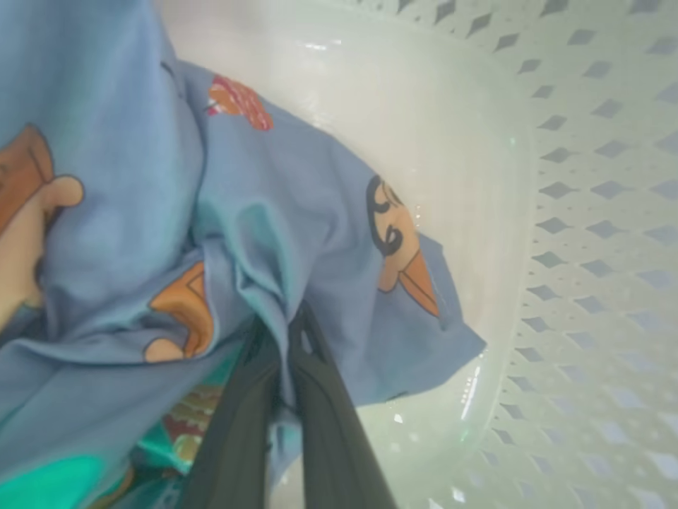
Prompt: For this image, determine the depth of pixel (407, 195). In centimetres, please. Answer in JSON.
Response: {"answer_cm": 15.9}

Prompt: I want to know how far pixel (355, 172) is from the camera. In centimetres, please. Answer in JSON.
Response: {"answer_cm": 14.5}

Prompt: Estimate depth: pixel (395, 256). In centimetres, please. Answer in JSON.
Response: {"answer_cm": 14.5}

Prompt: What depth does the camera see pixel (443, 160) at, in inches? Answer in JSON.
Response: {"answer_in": 6.2}

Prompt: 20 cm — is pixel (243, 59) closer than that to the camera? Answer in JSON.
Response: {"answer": true}

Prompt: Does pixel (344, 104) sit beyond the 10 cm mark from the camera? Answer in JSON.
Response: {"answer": true}

